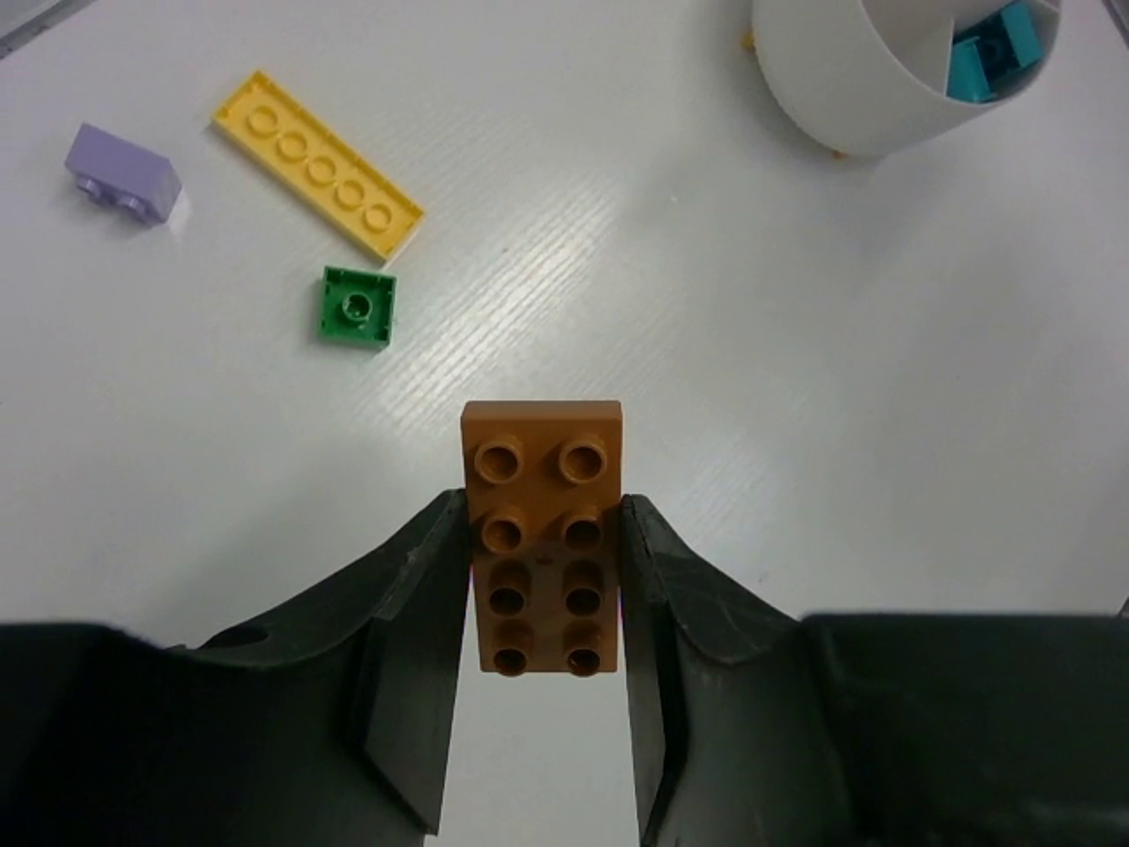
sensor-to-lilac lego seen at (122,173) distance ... 268 mm
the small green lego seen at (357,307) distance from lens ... 320 mm
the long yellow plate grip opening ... 34 mm
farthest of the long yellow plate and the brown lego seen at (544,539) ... the long yellow plate
